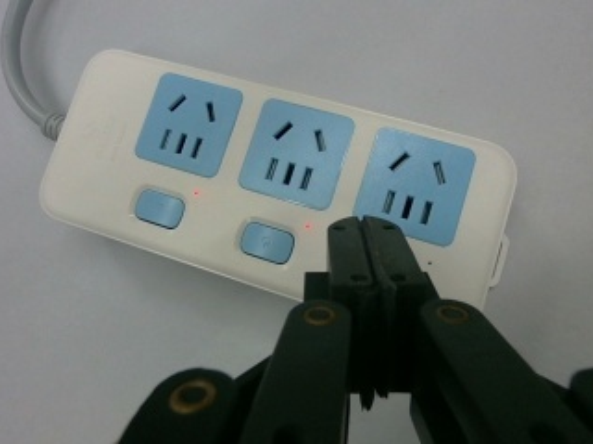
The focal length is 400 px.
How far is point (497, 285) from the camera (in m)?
0.157
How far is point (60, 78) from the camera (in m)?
0.193
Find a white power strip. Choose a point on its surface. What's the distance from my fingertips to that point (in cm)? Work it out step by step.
Where the fingertips would meet: pixel (362, 248), depth ≈ 11.4 cm
White power strip: pixel (212, 165), depth ≈ 14.5 cm
Forward = object depth - fingertip depth = 14.5 - 11.4 = 3.1 cm
Right of the fingertips ≈ -5.1 cm
Down from the fingertips ≈ -2.8 cm
Distance = sqrt(forward^2 + right^2 + down^2) = sqrt(3.1^2 + (-5.1)^2 + (-2.8)^2) = 6.6 cm
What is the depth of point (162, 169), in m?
0.147
